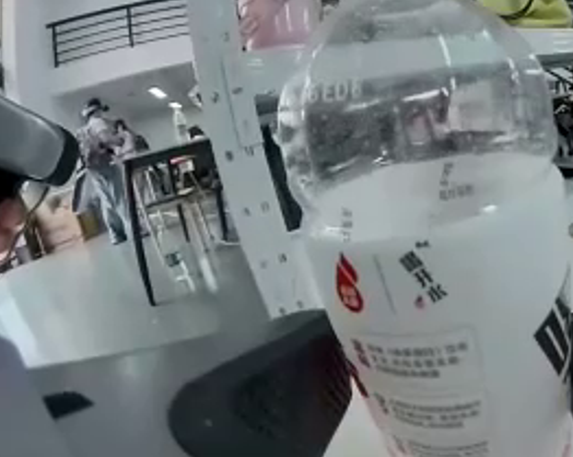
> What distance separates pixel (565,12) from the camera? I need it in cm. Round it.
35
> For this image, is the camera closer to pixel (176,38) or not, when compared with pixel (281,64)?
No.
> Is pixel (162,33) further back in the scene than pixel (556,47)?
Yes.
